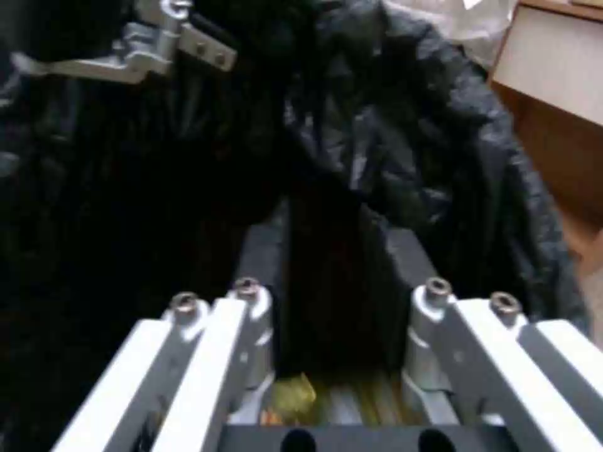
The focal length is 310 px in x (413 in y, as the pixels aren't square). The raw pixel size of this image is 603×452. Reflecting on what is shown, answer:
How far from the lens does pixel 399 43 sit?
0.506 feet

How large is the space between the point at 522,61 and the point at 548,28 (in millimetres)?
72

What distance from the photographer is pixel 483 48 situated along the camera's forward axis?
35.98 inches

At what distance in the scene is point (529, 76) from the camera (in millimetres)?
802

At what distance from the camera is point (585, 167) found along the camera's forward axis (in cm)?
95.7

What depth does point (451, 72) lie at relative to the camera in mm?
148

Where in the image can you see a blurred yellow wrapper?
[293, 395]

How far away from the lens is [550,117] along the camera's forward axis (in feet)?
3.31

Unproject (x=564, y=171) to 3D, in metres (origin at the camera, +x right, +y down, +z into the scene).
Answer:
(0.875, -0.137, 1.003)

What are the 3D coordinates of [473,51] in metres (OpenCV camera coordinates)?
(0.521, -0.396, 0.910)

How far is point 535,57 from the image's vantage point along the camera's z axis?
0.78 metres

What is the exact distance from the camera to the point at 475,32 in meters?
0.81

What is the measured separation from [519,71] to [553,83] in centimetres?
8.6

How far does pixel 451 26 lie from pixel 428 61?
766 millimetres
